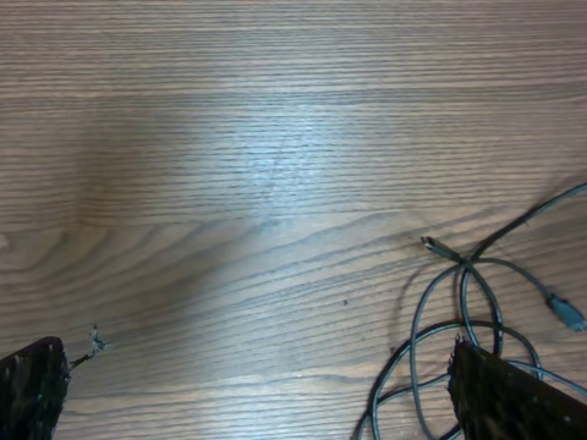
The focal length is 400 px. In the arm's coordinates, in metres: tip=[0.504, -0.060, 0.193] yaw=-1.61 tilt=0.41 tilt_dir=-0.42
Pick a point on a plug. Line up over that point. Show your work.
Plug: at (565, 311)
Spot straight below the gripper: (218, 246)
Gap right in the image ≈ 0.286 m
Gap up in the image ≈ -0.056 m
Image right, in the arm's axes = (cos(yaw), sin(yaw)) = (cos(-1.61), sin(-1.61)) = (-0.039, -0.999)
Image up, in the arm's axes = (-sin(yaw), cos(yaw)) = (0.999, -0.039)
Move = gap right × image right + gap up × image up = 0.286 × (-0.039, -0.999) + (-0.056) × (0.999, -0.039) = (-0.067, -0.284) m
Goal = tip + move = (0.504, -0.060) + (-0.067, -0.284) = (0.437, -0.344) m
Distance to move = √((-0.067)² + (-0.284)²) = 0.292 m
Lined up already (within 0.02 m)? 0.292 ≥ 0.02, so no
